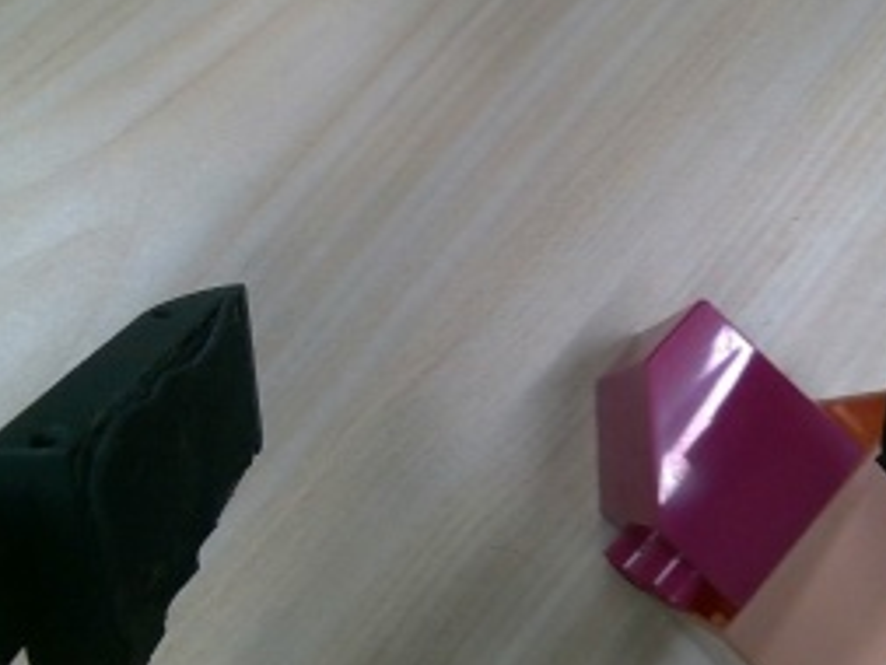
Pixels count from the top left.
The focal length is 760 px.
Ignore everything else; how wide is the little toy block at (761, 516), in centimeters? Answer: 3.9 centimeters
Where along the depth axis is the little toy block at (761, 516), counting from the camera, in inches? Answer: 4.0 inches
